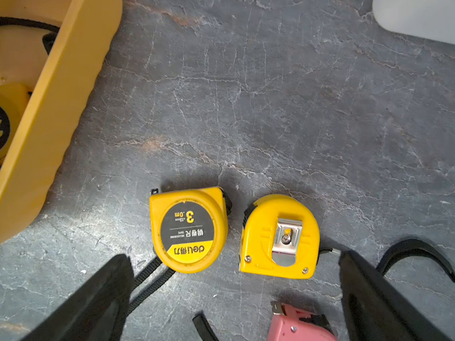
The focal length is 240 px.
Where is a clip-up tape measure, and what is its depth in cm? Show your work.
Position in the image: (279, 236)
Edges: (243, 231), (319, 240)
Size in the image = √((319 - 243)² + (240 - 231)²) = 77 px
Actual size ≈ 5.8 cm
Depth = focal length · actual size / size in the image = 240 · 5.8 / 77 = 18.1 cm
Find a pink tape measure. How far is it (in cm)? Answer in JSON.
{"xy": [300, 334], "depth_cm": 18.3}
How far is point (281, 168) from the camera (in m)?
0.203
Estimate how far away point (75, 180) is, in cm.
20.0
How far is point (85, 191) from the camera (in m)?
0.201
